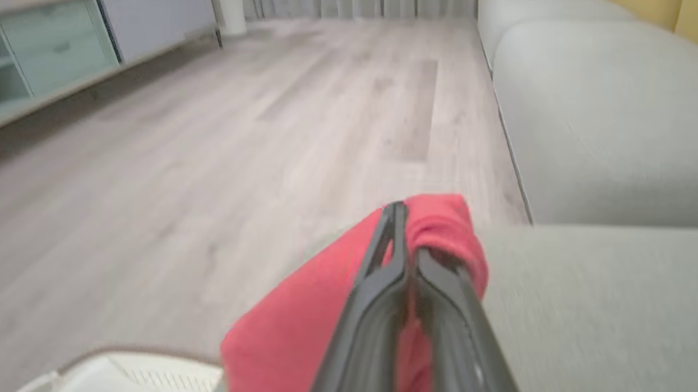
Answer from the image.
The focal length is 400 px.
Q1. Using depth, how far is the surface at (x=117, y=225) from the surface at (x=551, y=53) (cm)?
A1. 127.8 centimeters

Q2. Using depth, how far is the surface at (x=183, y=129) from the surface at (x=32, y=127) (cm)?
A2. 74.6 centimeters

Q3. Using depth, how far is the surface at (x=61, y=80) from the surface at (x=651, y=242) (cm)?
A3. 210.9 centimeters

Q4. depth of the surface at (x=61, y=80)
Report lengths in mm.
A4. 1773 millimeters

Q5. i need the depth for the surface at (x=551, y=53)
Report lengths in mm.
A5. 1007 millimeters

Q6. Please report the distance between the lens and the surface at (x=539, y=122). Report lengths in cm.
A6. 82.5 centimeters

